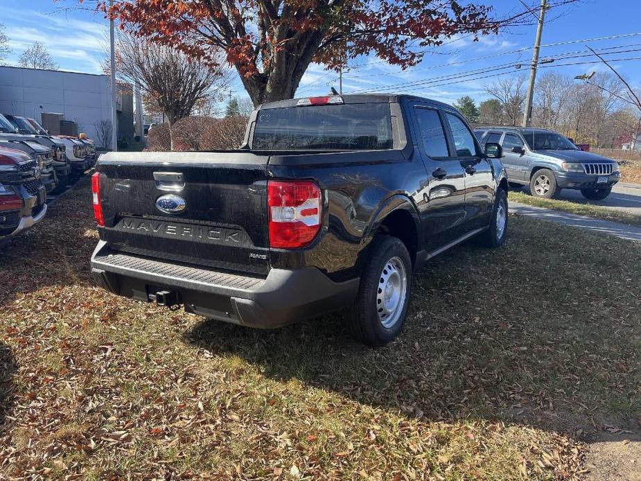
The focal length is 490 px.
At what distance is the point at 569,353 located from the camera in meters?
3.83

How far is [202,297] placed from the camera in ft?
9.96

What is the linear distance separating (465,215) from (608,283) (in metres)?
1.83

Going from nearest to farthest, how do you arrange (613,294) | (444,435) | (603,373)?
(444,435), (603,373), (613,294)

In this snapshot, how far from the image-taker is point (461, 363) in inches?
142

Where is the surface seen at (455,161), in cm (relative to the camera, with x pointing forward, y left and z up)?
(496, -138, 80)

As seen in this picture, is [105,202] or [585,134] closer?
[105,202]

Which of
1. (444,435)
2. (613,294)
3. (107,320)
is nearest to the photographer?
(444,435)

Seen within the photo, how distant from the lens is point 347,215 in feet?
10.3

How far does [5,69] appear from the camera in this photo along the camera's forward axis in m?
35.8

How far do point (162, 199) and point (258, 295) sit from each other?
3.40ft

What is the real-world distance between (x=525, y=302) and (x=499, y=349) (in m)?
1.19

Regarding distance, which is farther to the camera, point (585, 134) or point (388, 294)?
point (585, 134)

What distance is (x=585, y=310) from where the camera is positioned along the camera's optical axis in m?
4.69

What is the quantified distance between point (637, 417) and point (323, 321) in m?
2.31

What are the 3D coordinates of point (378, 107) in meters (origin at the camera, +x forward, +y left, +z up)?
(4.28, -0.51, 1.17)

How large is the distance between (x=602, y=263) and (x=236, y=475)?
553 centimetres

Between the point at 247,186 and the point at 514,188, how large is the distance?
502 inches

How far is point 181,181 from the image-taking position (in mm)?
3172

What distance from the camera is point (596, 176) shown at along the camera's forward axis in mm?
12016

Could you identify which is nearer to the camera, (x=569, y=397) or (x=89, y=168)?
(x=569, y=397)

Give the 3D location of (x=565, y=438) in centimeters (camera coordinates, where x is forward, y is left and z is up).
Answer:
(286, -144, -116)

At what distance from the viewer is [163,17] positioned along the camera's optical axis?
664 centimetres
